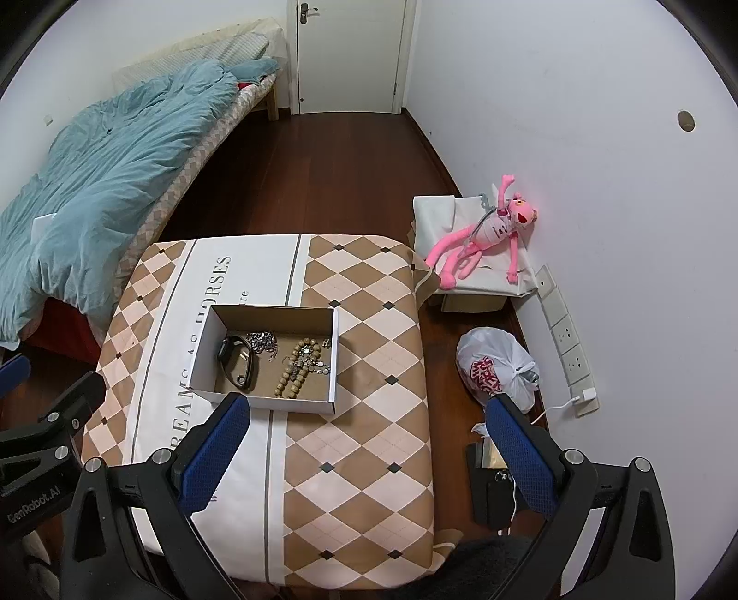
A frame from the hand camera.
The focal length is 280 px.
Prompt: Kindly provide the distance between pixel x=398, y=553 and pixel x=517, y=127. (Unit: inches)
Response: 44.4 in

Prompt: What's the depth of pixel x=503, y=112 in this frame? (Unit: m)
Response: 0.751 m

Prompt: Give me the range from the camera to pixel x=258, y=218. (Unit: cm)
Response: 118.8 cm

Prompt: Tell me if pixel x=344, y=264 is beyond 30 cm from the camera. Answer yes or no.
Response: yes

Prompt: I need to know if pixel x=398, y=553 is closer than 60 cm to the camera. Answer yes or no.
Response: yes

